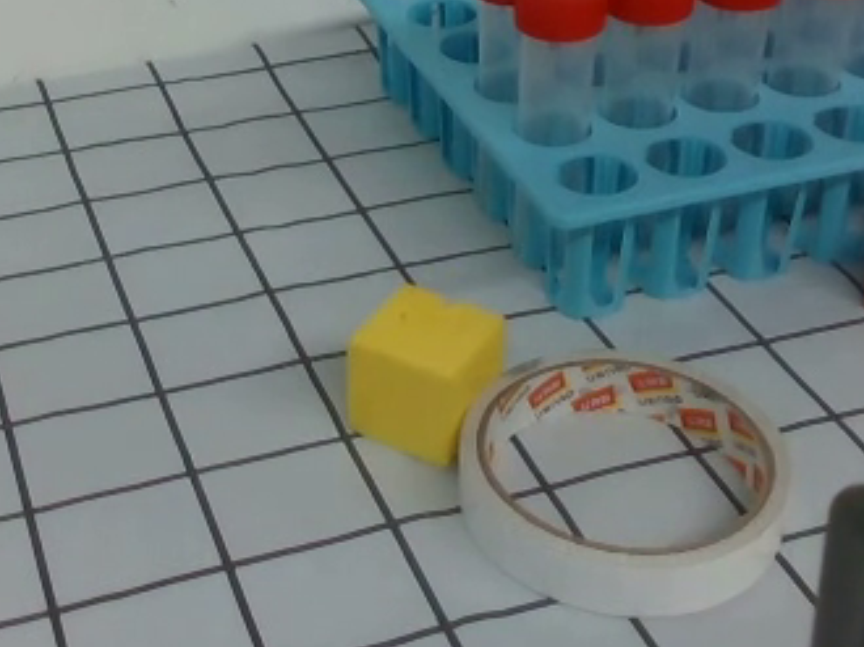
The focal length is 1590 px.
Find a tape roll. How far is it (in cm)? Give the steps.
Location: (600, 577)
Edge pixels: (462, 459), (780, 512)
Span in the image = √((780 - 462)² + (512 - 459)²) = 322 px
Actual span ≈ 8.7 cm
Distance = focal length · actual span / span in the image = 1590 · 8.7 / 322 = 43.0 cm
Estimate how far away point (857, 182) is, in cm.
54.4
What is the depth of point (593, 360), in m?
0.49
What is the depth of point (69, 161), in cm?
62.0
